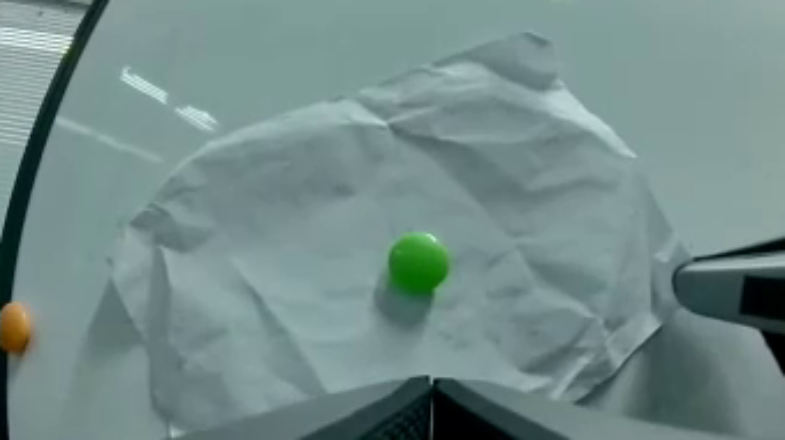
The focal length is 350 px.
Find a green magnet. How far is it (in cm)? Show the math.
Location: (417, 262)
Opposite edges: (417, 232), (417, 297)
Size in pixels = 297 − 232 = 65 px
True size ≈ 3.2 cm
Distance = focal length × true size ÷ size in pixels = 350 × 3.2 ÷ 65 = 17.2 cm
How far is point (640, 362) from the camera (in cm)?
16.8
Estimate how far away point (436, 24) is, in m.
0.235
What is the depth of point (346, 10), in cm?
23.2
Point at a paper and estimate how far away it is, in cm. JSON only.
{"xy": [316, 244], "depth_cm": 17.2}
